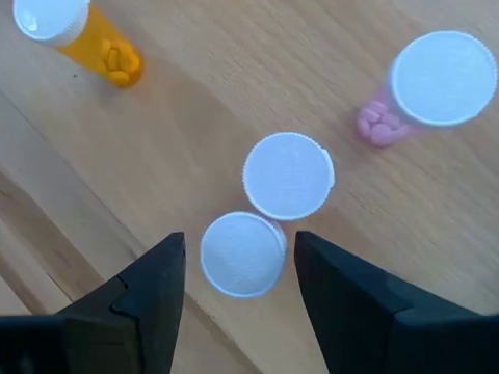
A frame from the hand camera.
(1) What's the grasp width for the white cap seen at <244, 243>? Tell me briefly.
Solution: 1.0 in, roughly.
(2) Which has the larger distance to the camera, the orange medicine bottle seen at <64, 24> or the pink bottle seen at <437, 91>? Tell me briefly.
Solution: The orange medicine bottle, it's more distant.
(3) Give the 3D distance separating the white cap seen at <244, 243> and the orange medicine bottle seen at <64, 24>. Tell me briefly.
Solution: Close to 3.8 in.
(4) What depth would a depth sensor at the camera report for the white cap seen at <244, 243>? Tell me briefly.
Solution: 3.9 in from the camera.
